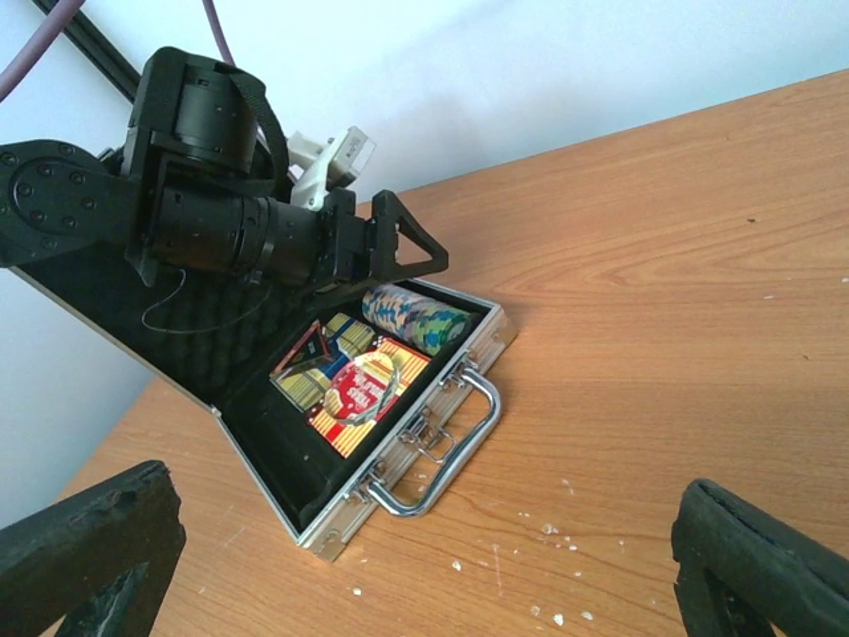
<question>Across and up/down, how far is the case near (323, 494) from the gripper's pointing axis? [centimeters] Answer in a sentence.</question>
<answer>Aligning the claw with the case near (323, 494) in gripper coordinates takes 6.9 cm left and 18.2 cm down.</answer>
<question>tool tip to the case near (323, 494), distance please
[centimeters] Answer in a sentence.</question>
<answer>Measured at the fingertips, my distance to the case near (323, 494) is 25.9 cm.</answer>
